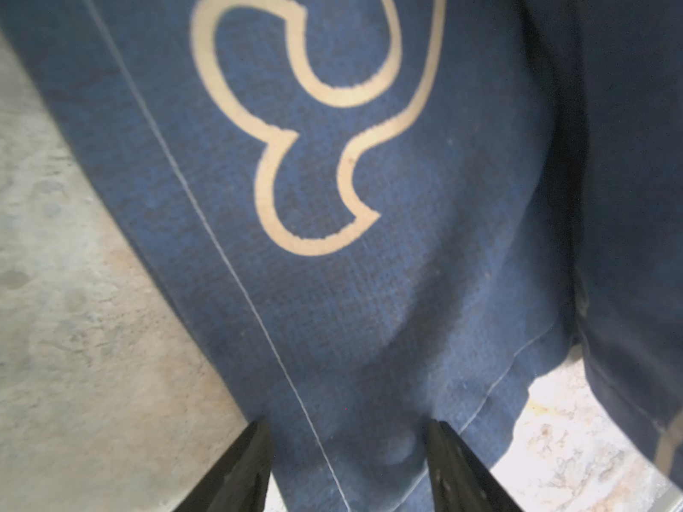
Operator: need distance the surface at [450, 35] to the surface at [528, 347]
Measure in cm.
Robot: approximately 11.5 centimetres
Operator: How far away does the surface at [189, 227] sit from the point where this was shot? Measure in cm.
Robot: approximately 7.9 centimetres
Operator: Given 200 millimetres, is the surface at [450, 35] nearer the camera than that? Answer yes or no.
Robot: yes
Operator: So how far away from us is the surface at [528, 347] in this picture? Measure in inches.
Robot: approximately 4.7 inches
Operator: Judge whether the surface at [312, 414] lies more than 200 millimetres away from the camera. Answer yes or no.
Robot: no
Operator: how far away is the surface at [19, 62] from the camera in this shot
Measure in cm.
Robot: approximately 6.6 centimetres
